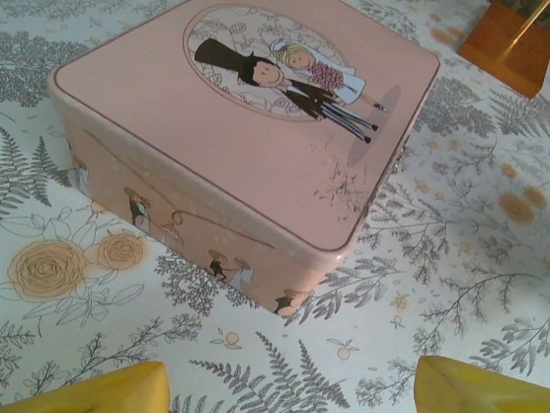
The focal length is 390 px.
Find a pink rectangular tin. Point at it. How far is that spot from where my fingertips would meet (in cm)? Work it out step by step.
Where the fingertips would meet: pixel (292, 378), depth: about 9.4 cm
Pink rectangular tin: pixel (262, 128), depth: about 21.5 cm
Forward = object depth - fingertip depth = 21.5 - 9.4 = 12.1 cm
Right of the fingertips: about -1.5 cm
Down from the fingertips: about -9.5 cm
Distance = sqrt(forward^2 + right^2 + down^2) = sqrt(12.1^2 + (-1.5)^2 + (-9.5)^2) = 15.5 cm
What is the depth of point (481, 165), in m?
0.41
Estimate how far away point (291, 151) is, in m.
0.21
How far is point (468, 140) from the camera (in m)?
0.42
